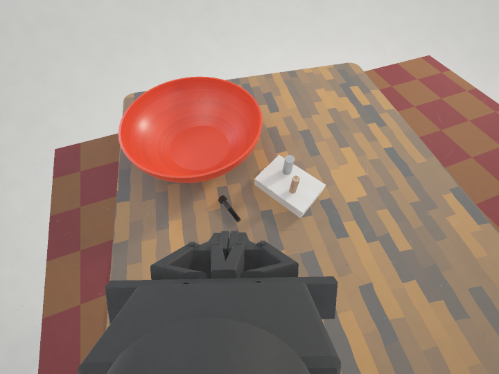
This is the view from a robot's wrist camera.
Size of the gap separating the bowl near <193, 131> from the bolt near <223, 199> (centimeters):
2.4
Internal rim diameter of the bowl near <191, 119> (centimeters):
17.4
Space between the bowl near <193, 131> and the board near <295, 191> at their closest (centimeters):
2.7
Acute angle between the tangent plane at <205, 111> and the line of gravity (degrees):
53
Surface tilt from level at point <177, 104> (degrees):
47
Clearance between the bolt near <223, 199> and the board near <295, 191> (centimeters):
4.2
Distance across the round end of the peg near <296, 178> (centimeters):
0.8
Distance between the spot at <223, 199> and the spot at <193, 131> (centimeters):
13.2
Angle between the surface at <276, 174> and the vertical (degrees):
90
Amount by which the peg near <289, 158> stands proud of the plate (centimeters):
2.6
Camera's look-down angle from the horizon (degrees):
59
